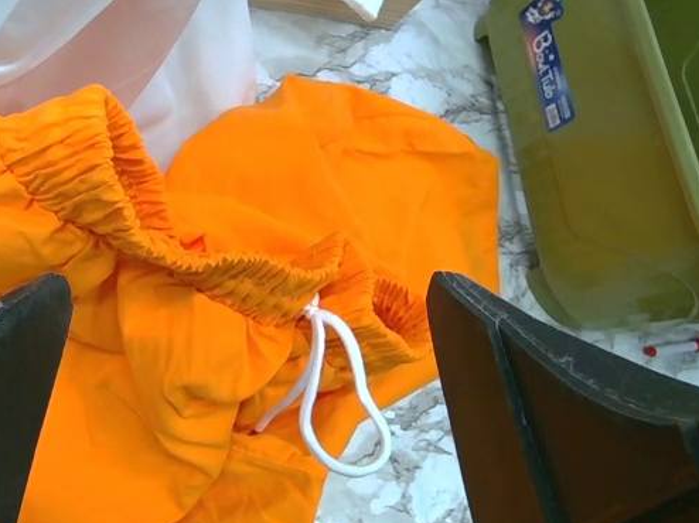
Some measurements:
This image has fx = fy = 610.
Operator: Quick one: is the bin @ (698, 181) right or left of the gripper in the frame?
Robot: right
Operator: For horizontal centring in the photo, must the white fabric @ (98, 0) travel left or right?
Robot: right
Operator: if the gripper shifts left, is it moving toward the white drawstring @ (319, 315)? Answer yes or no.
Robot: no
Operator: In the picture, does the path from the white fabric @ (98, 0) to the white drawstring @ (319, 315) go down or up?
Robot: down
